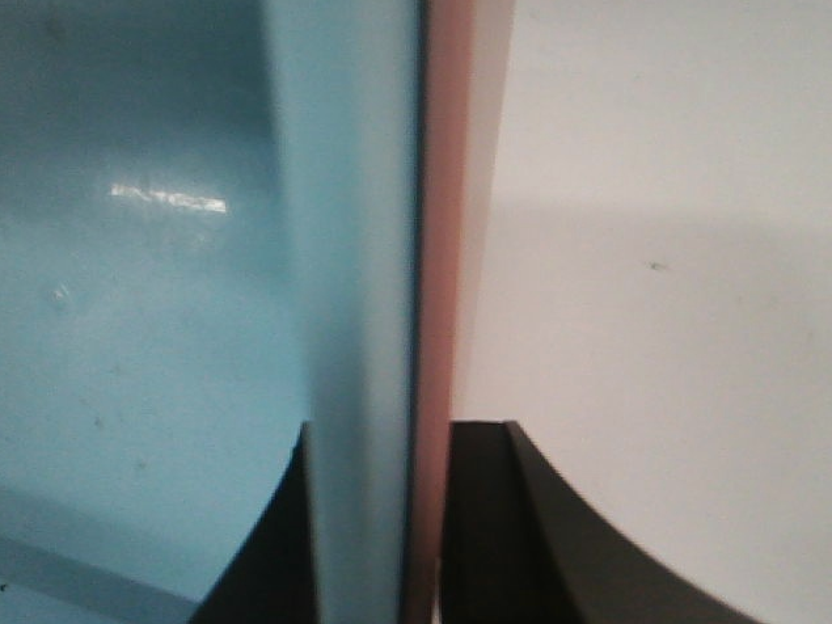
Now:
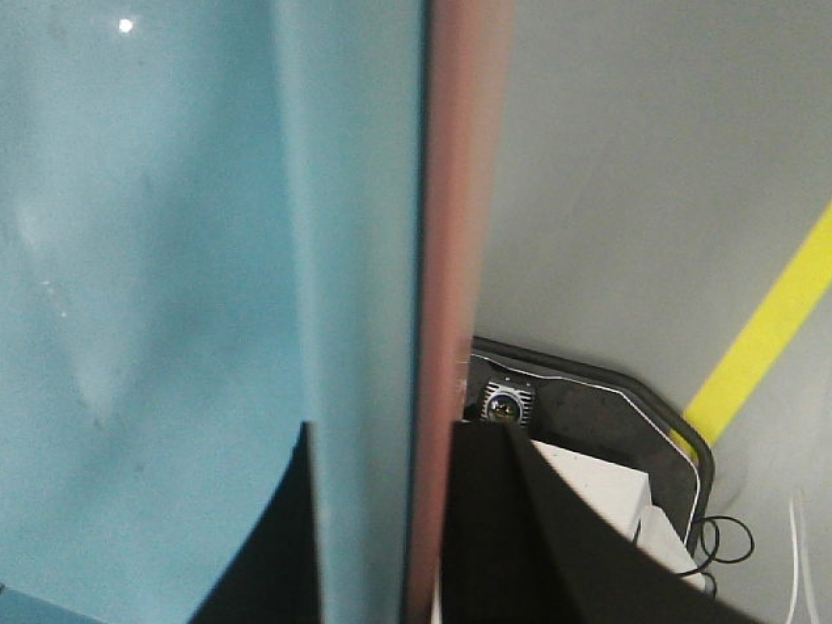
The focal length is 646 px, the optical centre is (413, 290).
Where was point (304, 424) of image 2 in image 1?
[302, 425]
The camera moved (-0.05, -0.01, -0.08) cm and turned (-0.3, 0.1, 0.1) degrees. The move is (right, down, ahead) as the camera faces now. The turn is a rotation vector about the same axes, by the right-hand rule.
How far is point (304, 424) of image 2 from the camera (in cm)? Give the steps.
Match in image 1: (302, 425)
Lens distortion: small
Corrected for the turn = (302, 425) rotated by (0.3, -0.1, -0.1) degrees = (301, 422)
Disparity in x = 301 - 304 = -3 px, too small to triangulate
Depth ≈ 18.1 cm
